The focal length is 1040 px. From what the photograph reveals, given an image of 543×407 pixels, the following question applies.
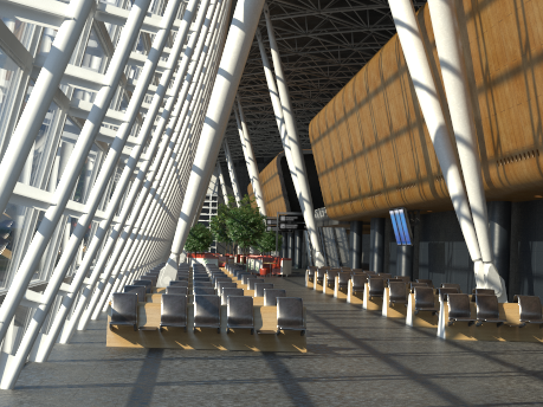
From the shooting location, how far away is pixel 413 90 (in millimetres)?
30300

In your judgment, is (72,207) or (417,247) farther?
(417,247)

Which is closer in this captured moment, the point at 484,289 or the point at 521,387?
the point at 521,387

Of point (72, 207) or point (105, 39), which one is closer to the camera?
point (72, 207)

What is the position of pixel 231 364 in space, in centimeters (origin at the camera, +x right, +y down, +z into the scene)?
(-57, 230, 1475)

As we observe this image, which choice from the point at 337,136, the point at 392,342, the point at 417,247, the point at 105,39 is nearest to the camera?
the point at 105,39

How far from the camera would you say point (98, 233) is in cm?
1430

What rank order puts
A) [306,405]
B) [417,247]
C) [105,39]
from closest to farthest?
[306,405] < [105,39] < [417,247]

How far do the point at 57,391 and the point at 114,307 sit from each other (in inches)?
208

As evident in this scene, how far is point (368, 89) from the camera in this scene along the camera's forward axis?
36526mm

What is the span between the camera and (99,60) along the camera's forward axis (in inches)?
543

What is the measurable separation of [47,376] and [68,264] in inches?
75.1

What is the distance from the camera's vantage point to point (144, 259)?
3578 cm

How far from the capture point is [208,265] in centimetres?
4101

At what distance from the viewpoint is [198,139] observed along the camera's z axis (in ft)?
127

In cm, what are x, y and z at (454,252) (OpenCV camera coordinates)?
(599, 165, 3527)

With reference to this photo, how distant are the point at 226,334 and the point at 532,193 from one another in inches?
406

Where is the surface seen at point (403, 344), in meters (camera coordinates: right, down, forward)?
(2.34, 2.53, 18.88)

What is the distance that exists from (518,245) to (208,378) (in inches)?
671

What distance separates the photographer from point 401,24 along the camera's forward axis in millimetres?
27360

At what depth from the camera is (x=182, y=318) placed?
16835 millimetres

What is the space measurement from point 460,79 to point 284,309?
9368mm

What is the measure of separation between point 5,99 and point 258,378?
6081 millimetres
